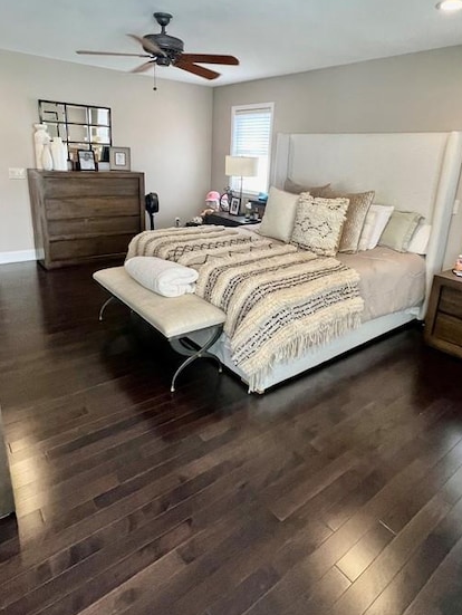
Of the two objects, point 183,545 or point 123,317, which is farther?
point 123,317

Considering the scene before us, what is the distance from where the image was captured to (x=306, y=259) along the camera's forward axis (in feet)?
9.58

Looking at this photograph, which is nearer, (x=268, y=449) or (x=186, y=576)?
(x=186, y=576)

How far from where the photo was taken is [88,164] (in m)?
4.73

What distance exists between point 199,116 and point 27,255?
3.16 meters

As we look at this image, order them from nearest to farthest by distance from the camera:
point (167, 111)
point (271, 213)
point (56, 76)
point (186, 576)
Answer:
point (186, 576) < point (271, 213) < point (56, 76) < point (167, 111)

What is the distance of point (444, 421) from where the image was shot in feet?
7.54

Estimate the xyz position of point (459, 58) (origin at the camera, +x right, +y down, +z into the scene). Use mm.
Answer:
(1937, -2115, 2933)

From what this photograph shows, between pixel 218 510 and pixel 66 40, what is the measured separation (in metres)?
4.11

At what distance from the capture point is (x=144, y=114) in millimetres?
5155

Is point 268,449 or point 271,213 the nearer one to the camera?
point 268,449

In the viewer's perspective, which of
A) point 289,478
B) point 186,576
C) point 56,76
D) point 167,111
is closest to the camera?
point 186,576

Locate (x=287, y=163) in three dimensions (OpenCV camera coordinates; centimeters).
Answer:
(70, -180, 453)

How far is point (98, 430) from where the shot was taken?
2169 mm

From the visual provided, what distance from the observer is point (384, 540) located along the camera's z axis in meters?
1.62

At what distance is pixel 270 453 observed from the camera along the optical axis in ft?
6.67

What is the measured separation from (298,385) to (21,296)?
112 inches

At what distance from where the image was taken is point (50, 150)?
4.36m

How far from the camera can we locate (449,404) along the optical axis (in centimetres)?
245

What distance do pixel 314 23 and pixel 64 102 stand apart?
130 inches

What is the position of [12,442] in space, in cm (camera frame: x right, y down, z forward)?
(-109, 66, 209)

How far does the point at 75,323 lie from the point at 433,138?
349 centimetres

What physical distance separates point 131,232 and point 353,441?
393cm
